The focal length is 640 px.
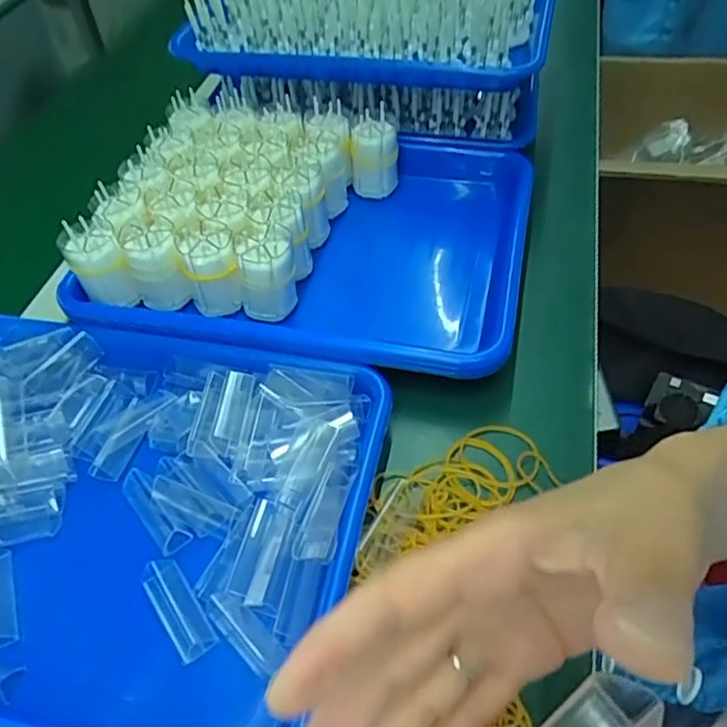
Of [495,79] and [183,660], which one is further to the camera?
[495,79]

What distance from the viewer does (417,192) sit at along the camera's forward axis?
582mm

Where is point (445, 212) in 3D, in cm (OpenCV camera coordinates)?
(7.5, -13.7, 58.7)

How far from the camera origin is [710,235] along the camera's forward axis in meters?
1.000

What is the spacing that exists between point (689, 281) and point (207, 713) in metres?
1.104

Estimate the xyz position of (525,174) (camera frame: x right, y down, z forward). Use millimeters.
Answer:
(138, -161, 549)

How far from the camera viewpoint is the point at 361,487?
0.361 metres

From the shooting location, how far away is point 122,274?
46.9 cm

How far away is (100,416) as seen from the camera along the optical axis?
0.431m

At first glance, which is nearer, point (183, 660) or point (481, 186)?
point (183, 660)

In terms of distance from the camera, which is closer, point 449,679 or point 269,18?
point 449,679

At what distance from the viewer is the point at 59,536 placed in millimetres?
376

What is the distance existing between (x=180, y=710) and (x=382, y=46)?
1.740 feet

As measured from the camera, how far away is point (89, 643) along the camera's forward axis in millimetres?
344

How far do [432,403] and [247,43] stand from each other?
0.377 metres

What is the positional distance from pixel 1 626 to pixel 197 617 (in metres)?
0.107

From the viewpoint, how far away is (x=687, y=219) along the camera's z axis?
940mm

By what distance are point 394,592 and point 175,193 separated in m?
0.380

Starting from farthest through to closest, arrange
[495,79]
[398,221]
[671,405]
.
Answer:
[671,405], [398,221], [495,79]

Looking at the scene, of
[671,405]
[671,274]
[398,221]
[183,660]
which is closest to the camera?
[183,660]

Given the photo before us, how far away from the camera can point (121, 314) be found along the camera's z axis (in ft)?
1.501

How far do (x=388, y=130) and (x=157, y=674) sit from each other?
1.372ft

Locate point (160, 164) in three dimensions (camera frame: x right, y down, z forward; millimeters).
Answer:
(-160, -157, 510)
